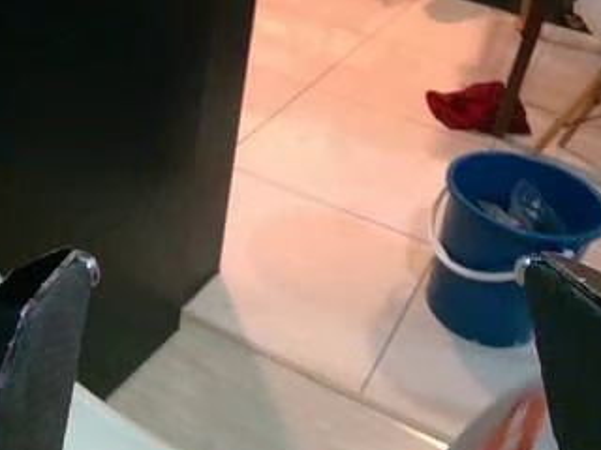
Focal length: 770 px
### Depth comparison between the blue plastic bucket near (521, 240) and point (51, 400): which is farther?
The blue plastic bucket near (521, 240) is further away.

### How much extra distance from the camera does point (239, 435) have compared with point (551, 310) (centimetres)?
103.8 cm more distance.

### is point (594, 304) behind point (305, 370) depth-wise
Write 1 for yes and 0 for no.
0

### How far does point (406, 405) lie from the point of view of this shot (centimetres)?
125.8 cm or so.

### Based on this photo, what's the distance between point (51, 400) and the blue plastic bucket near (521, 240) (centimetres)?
It's about 121.8 cm.

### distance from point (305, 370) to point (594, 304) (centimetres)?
Close to 120.3 cm.

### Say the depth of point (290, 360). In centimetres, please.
Roughly 128.9 cm from the viewpoint.

